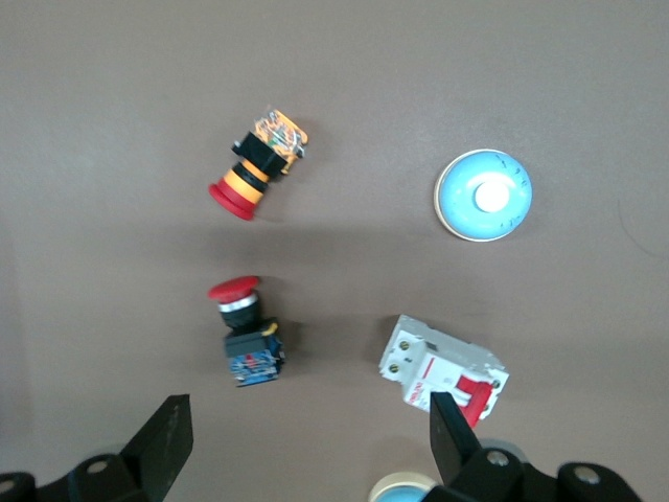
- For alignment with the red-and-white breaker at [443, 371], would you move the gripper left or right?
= right
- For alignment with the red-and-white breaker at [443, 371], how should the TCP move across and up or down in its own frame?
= 7.7 cm right, 2.3 cm down
